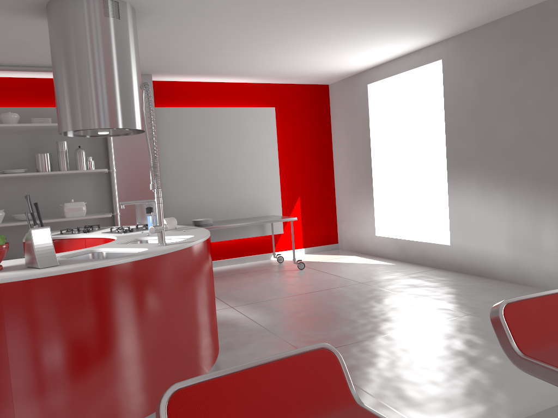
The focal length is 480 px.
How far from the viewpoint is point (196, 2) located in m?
3.73

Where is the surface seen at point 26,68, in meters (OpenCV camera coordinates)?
(-2.72, -1.52, 5.20)

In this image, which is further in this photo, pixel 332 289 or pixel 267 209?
pixel 267 209

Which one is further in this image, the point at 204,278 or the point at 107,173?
the point at 107,173

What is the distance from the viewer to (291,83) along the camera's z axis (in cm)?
726

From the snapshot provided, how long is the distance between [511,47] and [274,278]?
3.50 m

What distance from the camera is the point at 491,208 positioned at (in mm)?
4966

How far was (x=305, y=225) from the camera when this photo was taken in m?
7.45

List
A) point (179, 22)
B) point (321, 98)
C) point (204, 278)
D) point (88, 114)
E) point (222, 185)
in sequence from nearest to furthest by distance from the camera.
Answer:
point (204, 278) → point (88, 114) → point (179, 22) → point (222, 185) → point (321, 98)

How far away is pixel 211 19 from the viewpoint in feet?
13.6

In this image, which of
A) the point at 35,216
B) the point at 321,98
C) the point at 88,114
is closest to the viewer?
the point at 88,114

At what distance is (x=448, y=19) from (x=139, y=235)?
350 cm

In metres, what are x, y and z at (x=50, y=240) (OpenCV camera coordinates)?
(-1.04, 0.14, 2.21)

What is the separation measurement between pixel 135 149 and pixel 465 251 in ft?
13.3

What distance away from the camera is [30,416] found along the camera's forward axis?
2019mm

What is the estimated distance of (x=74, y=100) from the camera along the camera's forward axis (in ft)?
11.4

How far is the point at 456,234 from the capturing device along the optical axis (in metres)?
5.43

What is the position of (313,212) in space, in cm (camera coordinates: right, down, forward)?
(54, 5, 750)

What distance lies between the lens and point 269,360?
3.16 feet

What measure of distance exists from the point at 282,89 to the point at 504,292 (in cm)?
425

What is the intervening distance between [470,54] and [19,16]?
4213 mm

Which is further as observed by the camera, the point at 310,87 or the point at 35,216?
the point at 310,87

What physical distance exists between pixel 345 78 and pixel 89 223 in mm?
4092
